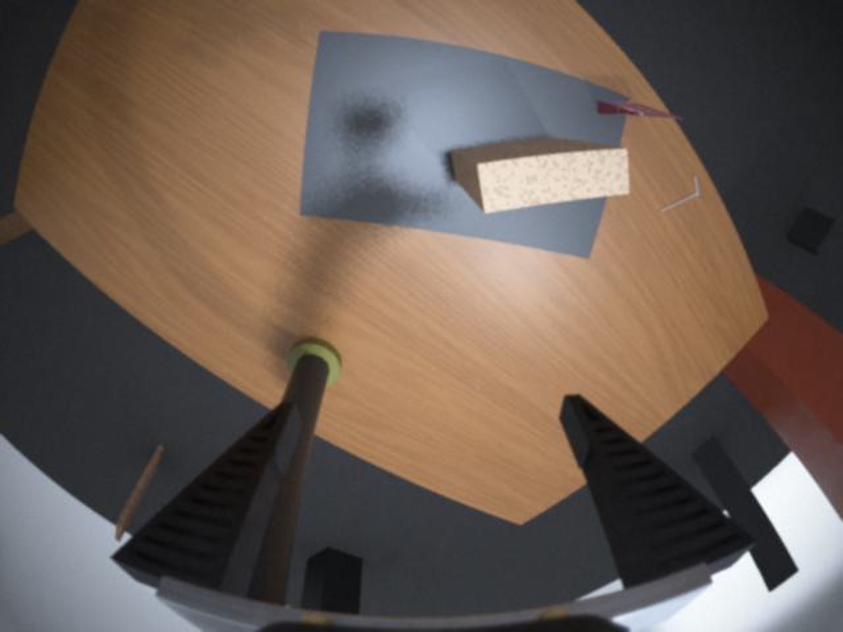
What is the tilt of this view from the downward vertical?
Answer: around 29°
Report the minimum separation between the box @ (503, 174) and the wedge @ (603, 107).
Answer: around 8.2 cm
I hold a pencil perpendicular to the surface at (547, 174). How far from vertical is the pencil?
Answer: around 0°
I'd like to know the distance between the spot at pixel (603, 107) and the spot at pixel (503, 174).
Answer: around 26.6 cm
